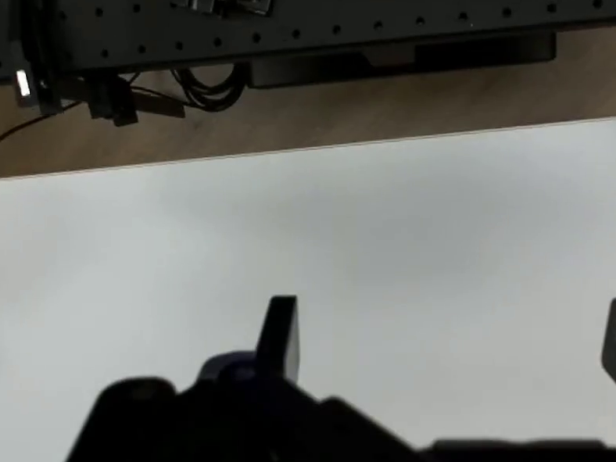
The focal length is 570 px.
### How far would I have to move to get from the black perforated mount at pixel (377, 4) to point (478, 264) in a straight line?
22.3 cm

### Of point (478, 264) and point (8, 320), which sits deeper in the scene?
point (8, 320)

### Camera-to-black perforated mount at pixel (377, 4) range?
44.6 cm

### Along the viewing direction, how far away is point (354, 117)?
125.7 cm

### Point (319, 184) is how far from the camera?
48.3 cm

### What's the camera's distance to point (150, 128)?
134.9 cm

